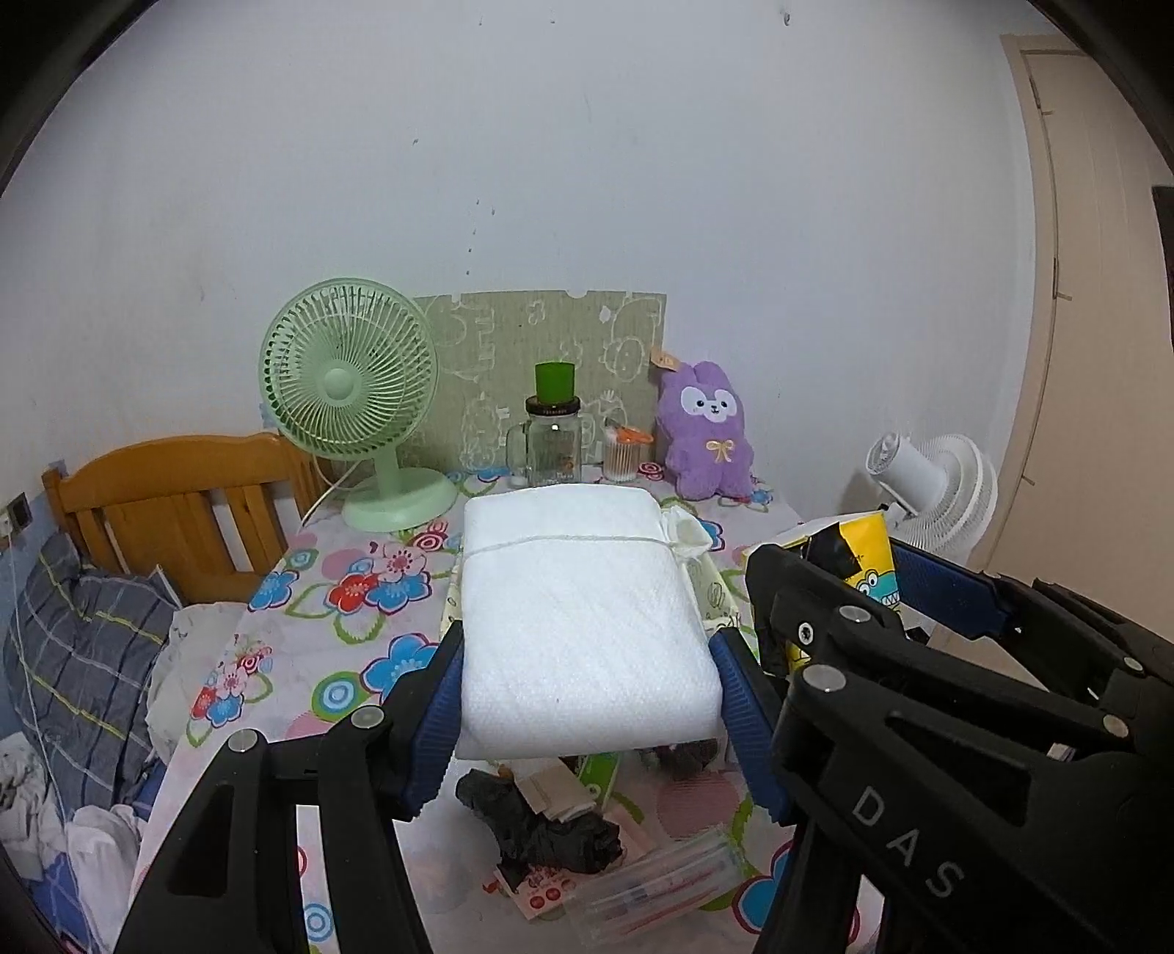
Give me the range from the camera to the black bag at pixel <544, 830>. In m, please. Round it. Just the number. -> 0.21
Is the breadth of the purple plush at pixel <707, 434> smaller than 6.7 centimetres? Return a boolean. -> false
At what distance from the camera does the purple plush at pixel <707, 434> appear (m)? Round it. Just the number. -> 0.63
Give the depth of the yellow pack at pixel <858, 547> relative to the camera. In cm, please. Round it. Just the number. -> 13
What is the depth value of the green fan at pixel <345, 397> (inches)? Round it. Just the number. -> 16
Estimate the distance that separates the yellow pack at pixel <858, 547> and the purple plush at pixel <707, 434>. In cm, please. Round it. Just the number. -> 52
